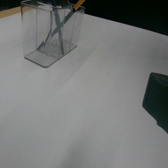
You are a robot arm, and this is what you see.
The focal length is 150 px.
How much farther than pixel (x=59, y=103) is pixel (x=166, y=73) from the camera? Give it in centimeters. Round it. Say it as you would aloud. thirteen centimetres
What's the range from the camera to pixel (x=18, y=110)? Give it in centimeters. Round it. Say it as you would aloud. nineteen centimetres
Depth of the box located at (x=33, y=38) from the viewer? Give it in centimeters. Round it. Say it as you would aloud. twenty-five centimetres
